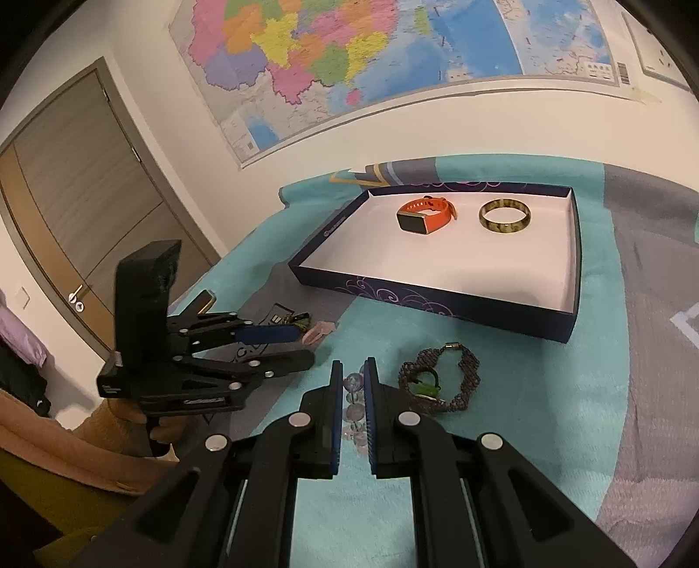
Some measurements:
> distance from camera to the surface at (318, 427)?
2.9 in
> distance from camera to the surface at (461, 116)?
11.3 in
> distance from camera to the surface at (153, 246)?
5.4 in
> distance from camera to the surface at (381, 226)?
13.6 in
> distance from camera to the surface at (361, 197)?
15.2 in
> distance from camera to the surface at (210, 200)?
41.9 in
